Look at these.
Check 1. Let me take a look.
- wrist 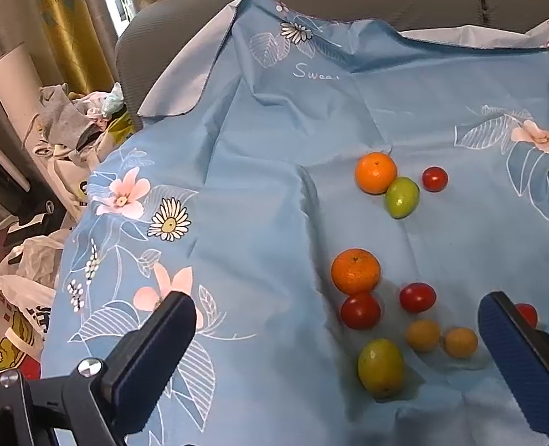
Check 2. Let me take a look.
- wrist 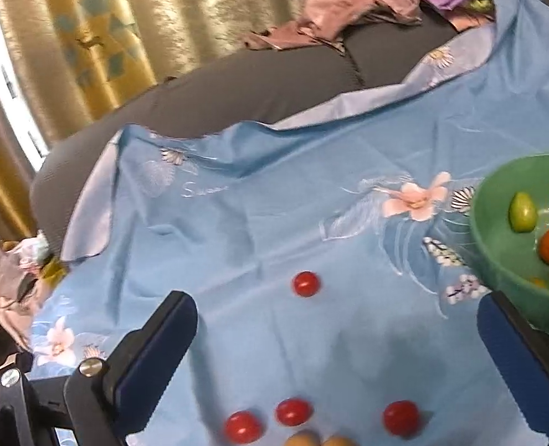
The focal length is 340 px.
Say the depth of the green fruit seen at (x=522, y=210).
28.7 cm.

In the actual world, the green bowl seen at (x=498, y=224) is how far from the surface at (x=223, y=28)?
Somewhere around 97.2 cm.

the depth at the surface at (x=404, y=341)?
The depth is 28.2 cm.

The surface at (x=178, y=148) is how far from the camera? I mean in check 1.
48.7 cm or so.

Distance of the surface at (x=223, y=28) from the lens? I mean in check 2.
Depth: 93.8 cm.

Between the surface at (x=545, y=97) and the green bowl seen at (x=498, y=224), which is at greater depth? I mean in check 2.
The surface at (x=545, y=97) is farther.

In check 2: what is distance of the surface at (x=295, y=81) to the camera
I'd estimate 62.5 cm.

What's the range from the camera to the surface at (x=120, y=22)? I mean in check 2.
It's about 83.6 cm away.

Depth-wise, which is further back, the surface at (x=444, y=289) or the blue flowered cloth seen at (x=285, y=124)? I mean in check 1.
The more distant is the blue flowered cloth seen at (x=285, y=124).

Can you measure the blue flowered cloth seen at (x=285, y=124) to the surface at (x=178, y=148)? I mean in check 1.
Somewhere around 16.4 cm.

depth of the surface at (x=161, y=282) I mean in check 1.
That's 33.9 cm.

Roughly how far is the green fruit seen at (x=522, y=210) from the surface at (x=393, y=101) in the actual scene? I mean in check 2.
I get 39.5 cm.

